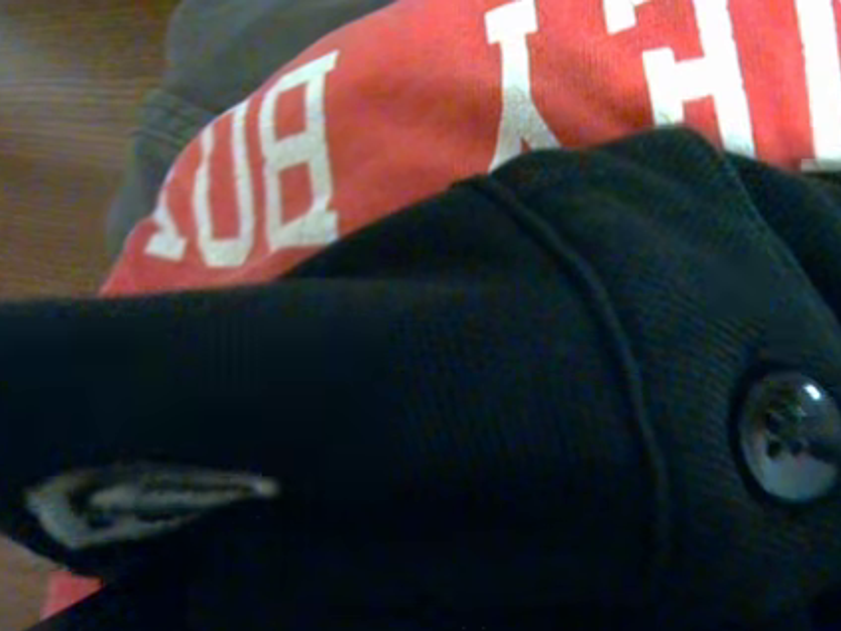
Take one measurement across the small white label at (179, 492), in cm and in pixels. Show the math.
Actual size ≈ 2.5 cm
Edges: (35, 517), (270, 478)
Size in pixels = √((270 − 35)² + (517 − 478)²) = 238 px
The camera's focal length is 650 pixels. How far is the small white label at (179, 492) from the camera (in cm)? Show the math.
Depth = focal length × actual size / size in pixels = 650 × 2.5 / 238 = 6.8 cm
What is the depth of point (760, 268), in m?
0.08
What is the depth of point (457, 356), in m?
0.07
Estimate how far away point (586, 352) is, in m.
0.07
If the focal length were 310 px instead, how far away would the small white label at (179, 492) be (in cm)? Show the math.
Depth = focal length × actual size / size in pixels = 310 × 2.5 / 238 = 3.3 cm
